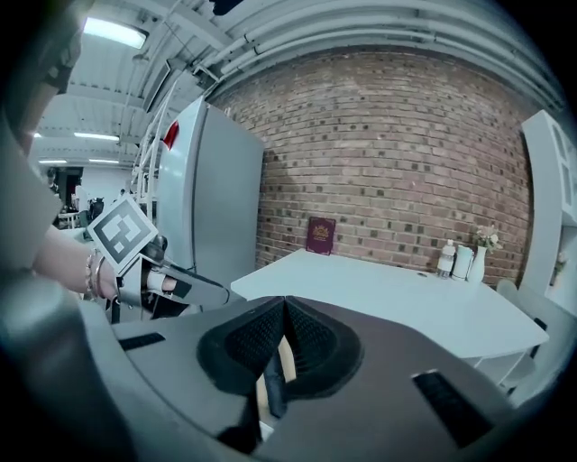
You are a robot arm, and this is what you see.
**Question:** Length of the straight line joining the spot at pixel (405, 256) and the spot at pixel (240, 190) (centimeters)?
**Answer:** Around 104.5 cm.

**Question:** Camera-to-spot at pixel (405, 256) range (centimeters)?
**Answer:** 62.6 cm or so.

**Question:** Work out which of the spot at pixel (325, 222) and the spot at pixel (306, 282) is closer to the camera.
**Answer:** Pretty sure it's the spot at pixel (306, 282).

